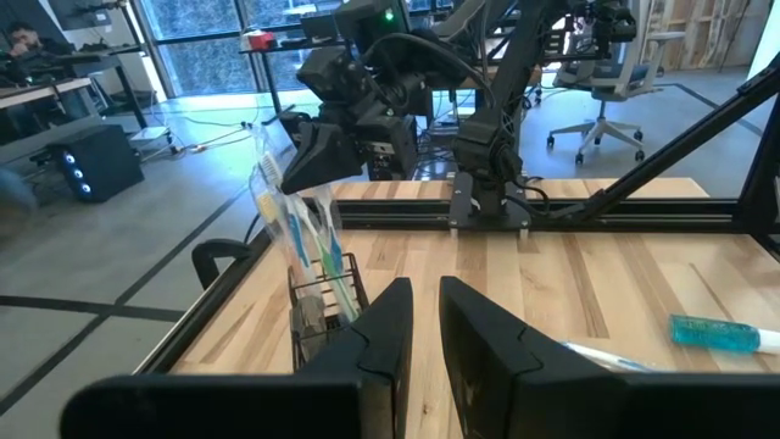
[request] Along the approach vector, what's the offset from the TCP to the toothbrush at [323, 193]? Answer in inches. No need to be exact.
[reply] 12 in
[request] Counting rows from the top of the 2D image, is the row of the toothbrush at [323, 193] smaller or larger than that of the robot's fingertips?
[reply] smaller
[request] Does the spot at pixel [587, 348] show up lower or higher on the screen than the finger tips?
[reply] lower
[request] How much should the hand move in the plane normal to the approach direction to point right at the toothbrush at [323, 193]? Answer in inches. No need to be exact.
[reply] left: 3 in, down: 2 in
